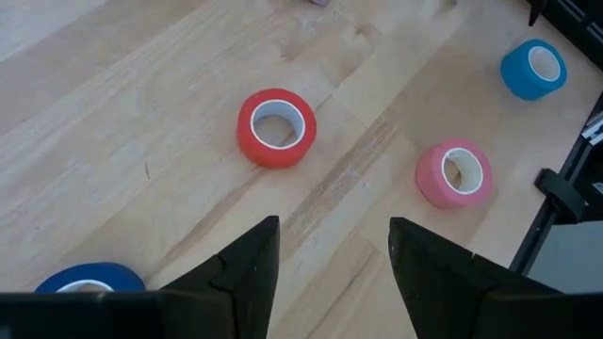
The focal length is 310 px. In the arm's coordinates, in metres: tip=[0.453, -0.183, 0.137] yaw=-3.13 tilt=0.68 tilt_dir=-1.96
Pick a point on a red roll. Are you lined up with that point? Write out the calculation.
Red roll: at (275, 127)
Where the gripper would land, going straight down: (264, 241)
Error right in the image ≈ 0.006 m
Error up in the image ≈ 0.095 m
Image right, in the arm's axes = (cos(yaw), sin(yaw)) = (cos(-3.13), sin(-3.13)) = (-1.000, -0.012)
Image up, in the arm's axes = (-sin(yaw), cos(yaw)) = (0.012, -1.000)
Move = error right · image right + error up · image up = 0.006 · (-1.000, -0.012) + 0.095 · (0.012, -1.000) = (-0.005, -0.095) m
Target = tip + move = (0.453, -0.183) + (-0.005, -0.095) = (0.448, -0.278) m
Length of the move = √((-0.005)² + (-0.095)²) = 0.095 m
Lined up (within 0.02 m)? 0.095 ≥ 0.02, so no
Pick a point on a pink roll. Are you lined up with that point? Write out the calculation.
Pink roll: at (454, 174)
Where the gripper would land, going straight down: (264, 241)
Error right in the image ≈ 0.179 m
Error up in the image ≈ 0.064 m
Image right, in the arm's axes = (cos(yaw), sin(yaw)) = (cos(-3.13), sin(-3.13)) = (-1.000, -0.012)
Image up, in the arm's axes = (-sin(yaw), cos(yaw)) = (0.012, -1.000)
Move = error right · image right + error up · image up = 0.179 · (-1.000, -0.012) + 0.064 · (0.012, -1.000) = (-0.178, -0.066) m
Target = tip + move = (0.453, -0.183) + (-0.178, -0.066) = (0.275, -0.249) m
Length of the move = √((-0.178)² + (-0.066)²) = 0.190 m
Lined up (within 0.02 m)? 0.190 ≥ 0.02, so no
